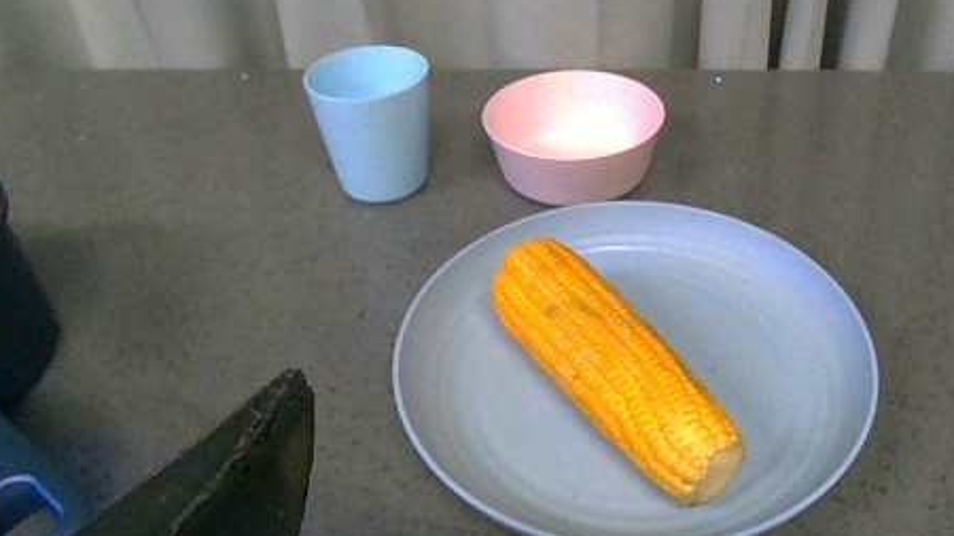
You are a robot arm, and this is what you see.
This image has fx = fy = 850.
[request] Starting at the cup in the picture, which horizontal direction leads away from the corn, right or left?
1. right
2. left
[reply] 2
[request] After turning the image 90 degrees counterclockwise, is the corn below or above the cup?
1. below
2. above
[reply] 2
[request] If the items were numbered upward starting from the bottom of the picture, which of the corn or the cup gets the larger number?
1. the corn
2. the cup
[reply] 2
